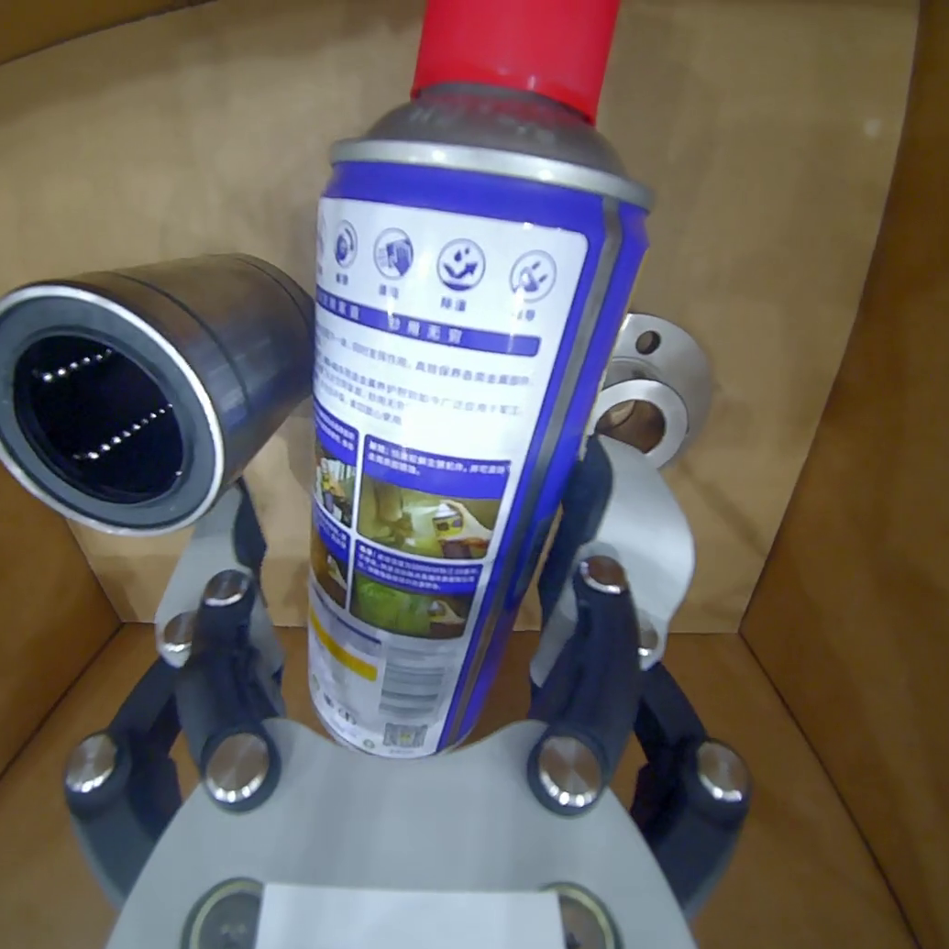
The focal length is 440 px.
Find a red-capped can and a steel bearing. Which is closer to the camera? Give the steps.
Red-capped can: pixel (446, 368), depth ≈ 7.1 cm
Steel bearing: pixel (117, 402), depth ≈ 9.4 cm
Comparison: 7.1 < 9.4
Answer: red-capped can
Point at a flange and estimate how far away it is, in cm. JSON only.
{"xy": [657, 387], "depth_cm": 11.8}
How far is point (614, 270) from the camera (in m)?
0.067
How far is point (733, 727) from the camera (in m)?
0.146
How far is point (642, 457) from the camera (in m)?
0.099
